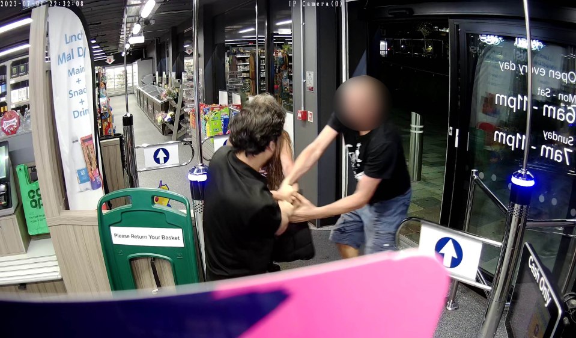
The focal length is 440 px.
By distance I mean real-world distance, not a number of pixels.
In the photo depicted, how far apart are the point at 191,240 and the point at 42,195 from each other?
2.86 feet

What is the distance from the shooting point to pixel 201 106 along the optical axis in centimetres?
657

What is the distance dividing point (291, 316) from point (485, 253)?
355 cm

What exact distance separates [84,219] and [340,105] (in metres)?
1.54

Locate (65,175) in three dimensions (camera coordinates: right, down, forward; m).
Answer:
(-1.31, 0.04, 2.62)

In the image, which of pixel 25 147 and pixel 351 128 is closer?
pixel 351 128

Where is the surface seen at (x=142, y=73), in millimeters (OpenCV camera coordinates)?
(-7602, -4958, 23125)

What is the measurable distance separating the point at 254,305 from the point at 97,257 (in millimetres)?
2388

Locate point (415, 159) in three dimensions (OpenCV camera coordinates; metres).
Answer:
(1.67, -0.13, 5.82)

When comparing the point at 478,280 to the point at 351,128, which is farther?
the point at 478,280

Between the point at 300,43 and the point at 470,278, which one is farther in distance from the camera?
the point at 300,43

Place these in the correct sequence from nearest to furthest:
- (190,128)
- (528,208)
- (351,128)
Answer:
(528,208)
(351,128)
(190,128)

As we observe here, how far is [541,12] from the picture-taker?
99.7 inches

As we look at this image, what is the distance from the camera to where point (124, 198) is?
3.75 metres

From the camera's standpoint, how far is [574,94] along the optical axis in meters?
2.50

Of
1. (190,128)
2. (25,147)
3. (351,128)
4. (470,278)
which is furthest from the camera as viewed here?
(190,128)

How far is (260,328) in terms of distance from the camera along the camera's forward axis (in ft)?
1.39

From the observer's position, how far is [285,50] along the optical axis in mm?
5590

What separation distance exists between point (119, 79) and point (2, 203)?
27.3 meters

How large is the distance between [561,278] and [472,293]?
0.76 metres

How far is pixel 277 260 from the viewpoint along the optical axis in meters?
1.95

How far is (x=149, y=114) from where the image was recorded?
1442cm

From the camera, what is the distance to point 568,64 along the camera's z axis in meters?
2.53
